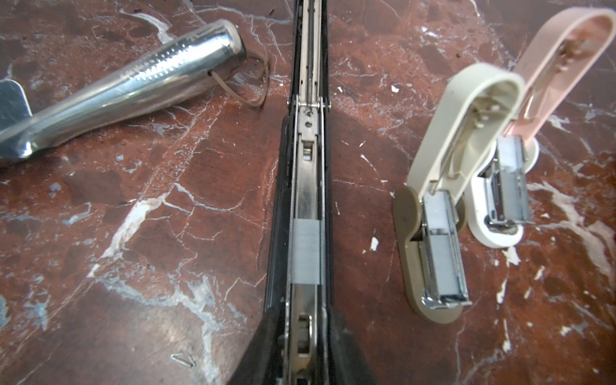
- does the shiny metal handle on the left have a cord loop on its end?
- yes, there's a brown loop attached to the end of it.
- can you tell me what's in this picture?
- a long open stapler lies in the middle of a reddish-brown marbled surface, with two small open staplers on the right and a shiny metal handle on the left.
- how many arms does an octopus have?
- an octopus has eight arms.
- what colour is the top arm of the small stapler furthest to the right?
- pale pink
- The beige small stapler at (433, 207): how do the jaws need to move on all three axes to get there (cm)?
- 7.3 centimetres right, 3.0 centimetres up, 3.8 centimetres forward
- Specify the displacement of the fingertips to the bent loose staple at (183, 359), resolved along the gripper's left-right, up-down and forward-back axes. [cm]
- 5.6 centimetres left, 2.8 centimetres down, 0.0 centimetres back
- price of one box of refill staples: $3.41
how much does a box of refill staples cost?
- a box of refill staples costs $3.41.
